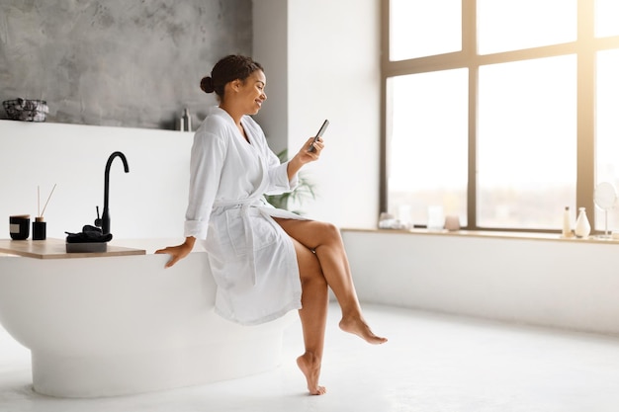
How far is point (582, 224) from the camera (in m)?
4.293
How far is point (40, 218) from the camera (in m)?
3.346
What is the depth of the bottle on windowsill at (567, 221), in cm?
443.8
